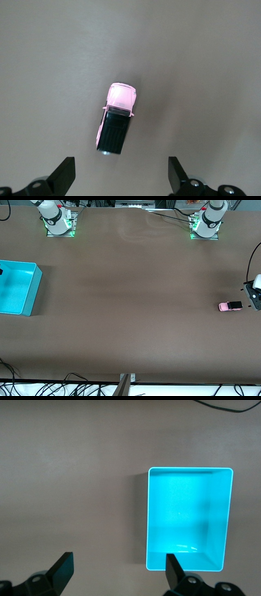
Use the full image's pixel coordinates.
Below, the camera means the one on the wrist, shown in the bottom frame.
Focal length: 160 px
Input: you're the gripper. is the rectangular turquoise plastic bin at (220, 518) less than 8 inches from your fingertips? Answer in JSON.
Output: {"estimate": false}
